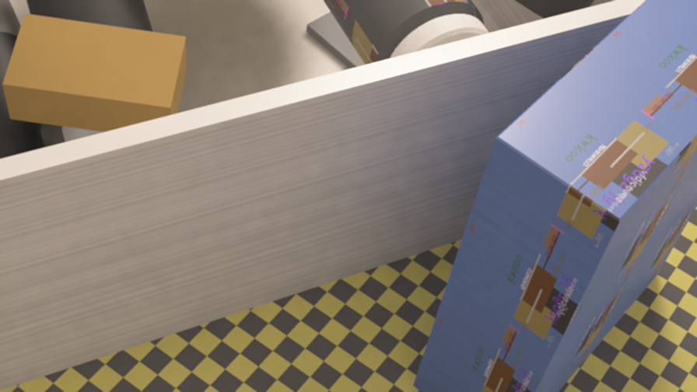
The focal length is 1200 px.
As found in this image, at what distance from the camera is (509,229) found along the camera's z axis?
53.7cm

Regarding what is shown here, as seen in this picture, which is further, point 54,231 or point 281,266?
point 281,266

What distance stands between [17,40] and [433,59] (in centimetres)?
23.1

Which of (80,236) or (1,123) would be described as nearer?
(80,236)

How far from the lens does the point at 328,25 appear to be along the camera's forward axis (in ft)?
2.730

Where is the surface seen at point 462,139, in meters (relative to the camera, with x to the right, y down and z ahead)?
(0.062, -0.031, 0.654)

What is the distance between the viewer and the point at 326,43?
824 mm

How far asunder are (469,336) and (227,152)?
0.507 ft

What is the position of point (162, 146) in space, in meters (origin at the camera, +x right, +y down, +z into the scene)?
(-0.084, -0.022, 0.545)

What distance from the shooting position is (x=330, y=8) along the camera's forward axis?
69.4 centimetres

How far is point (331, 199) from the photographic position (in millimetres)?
641

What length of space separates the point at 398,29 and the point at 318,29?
0.639 feet

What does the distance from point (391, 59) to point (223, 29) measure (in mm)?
265

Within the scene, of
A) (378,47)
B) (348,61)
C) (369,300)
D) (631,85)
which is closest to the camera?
(631,85)

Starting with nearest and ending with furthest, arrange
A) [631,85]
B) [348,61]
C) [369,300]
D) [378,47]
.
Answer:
[631,85] < [378,47] < [369,300] < [348,61]

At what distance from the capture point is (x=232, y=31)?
2.711 feet

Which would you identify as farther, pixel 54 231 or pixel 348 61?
pixel 348 61

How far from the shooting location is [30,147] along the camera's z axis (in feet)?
2.244

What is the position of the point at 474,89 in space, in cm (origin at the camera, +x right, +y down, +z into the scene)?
(6.6, -5.5, 62.2)

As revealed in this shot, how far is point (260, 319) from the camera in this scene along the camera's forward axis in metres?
0.687

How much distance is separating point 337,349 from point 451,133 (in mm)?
140

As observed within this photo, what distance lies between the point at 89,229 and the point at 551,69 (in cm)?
25.6

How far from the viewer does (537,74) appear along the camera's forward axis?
638 millimetres
